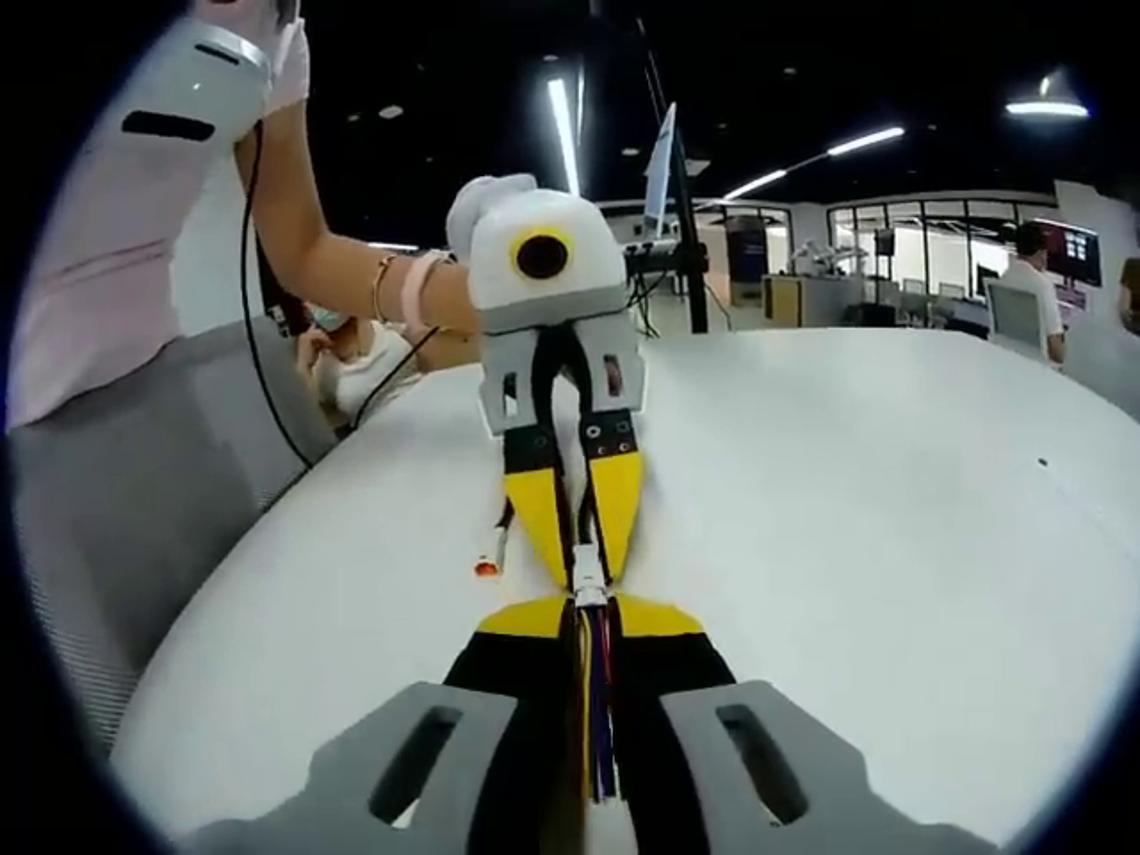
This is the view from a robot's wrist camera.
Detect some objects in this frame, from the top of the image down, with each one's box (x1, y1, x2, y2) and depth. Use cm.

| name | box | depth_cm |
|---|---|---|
| pink wristband | [401, 249, 445, 335] | 26.2 |
| gray mesh chair | [876, 280, 901, 310] | 337.6 |

